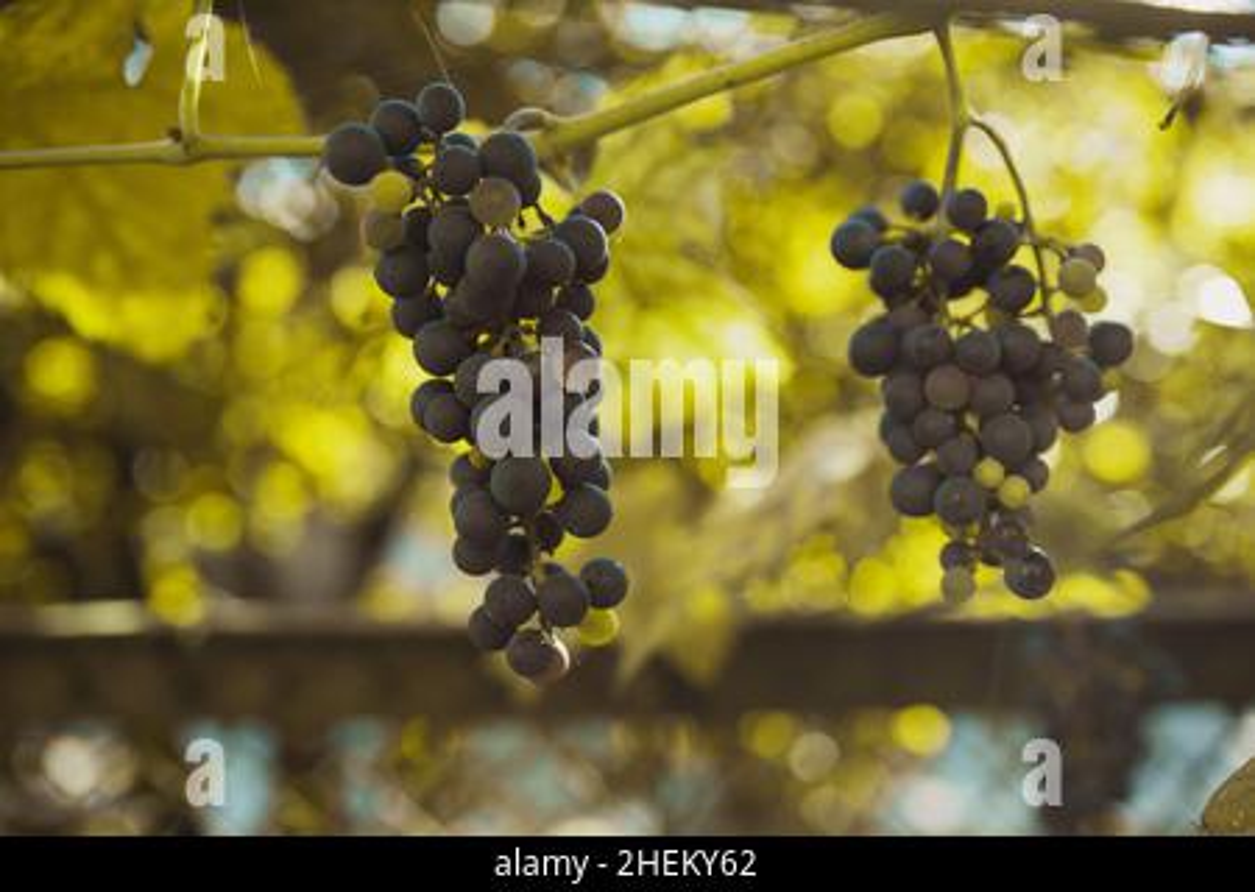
Estimate depth: the grape at column 481, row 319.
Looking through the camera, the grape at column 481, row 319 is about 23.3 inches away.
Along the viewing direction, how far away is the grape stem at column 997, row 143?
The grape stem at column 997, row 143 appears at a camera distance of 26.2 inches.
Now find how far the branch at column 723, row 79 is from the grape at column 481, row 319.
Measured in 3D, the distance from the grape at column 481, row 319 to the branch at column 723, row 79 is 4.0 inches.
